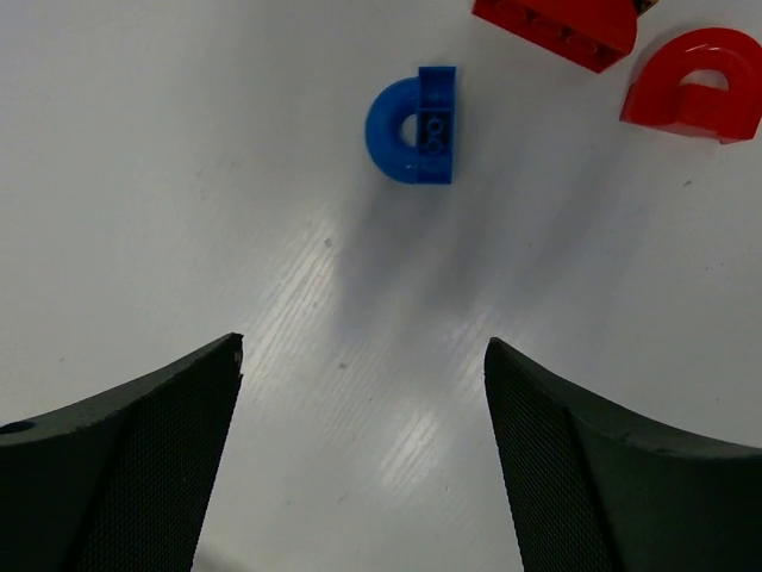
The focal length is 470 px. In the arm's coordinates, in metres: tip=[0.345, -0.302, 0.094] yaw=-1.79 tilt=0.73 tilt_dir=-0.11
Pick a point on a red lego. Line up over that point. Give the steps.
Red lego: at (593, 32)
Where the gripper would land: (384, 298)
Offset right in the picture ≈ 0.079 m
Offset up in the picture ≈ 0.108 m
Picture right, in the arm's axes = (cos(yaw), sin(yaw)) = (cos(-1.79), sin(-1.79)) = (-0.217, -0.976)
Picture up, in the arm's axes = (-sin(yaw), cos(yaw)) = (0.976, -0.217)
Move = offset right × picture right + offset up × picture up = 0.079 × (-0.217, -0.976) + 0.108 × (0.976, -0.217) = (0.088, -0.101) m
Target = tip + move = (0.345, -0.302) + (0.088, -0.101) = (0.433, -0.403) m
Length of the move = √(0.088² + (-0.101)²) = 0.134 m
Lined up before the move (within 0.02 m)? 0.134 ≥ 0.02, so no
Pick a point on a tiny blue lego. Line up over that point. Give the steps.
Tiny blue lego: at (424, 95)
Where the gripper would land: (384, 298)
Offset right in the picture ≈ 0.018 m
Offset up in the picture ≈ 0.089 m
Picture right, in the arm's axes = (cos(yaw), sin(yaw)) = (cos(-1.79), sin(-1.79)) = (-0.217, -0.976)
Picture up, in the arm's axes = (-sin(yaw), cos(yaw)) = (0.976, -0.217)
Move = offset right × picture right + offset up × picture up = 0.018 × (-0.217, -0.976) + 0.089 × (0.976, -0.217) = (0.083, -0.037) m
Target = tip + move = (0.345, -0.302) + (0.083, -0.037) = (0.428, -0.339) m
Length of the move = √(0.083² + (-0.037)²) = 0.091 m
Lined up before the move (within 0.02 m)? 0.091 ≥ 0.02, so no
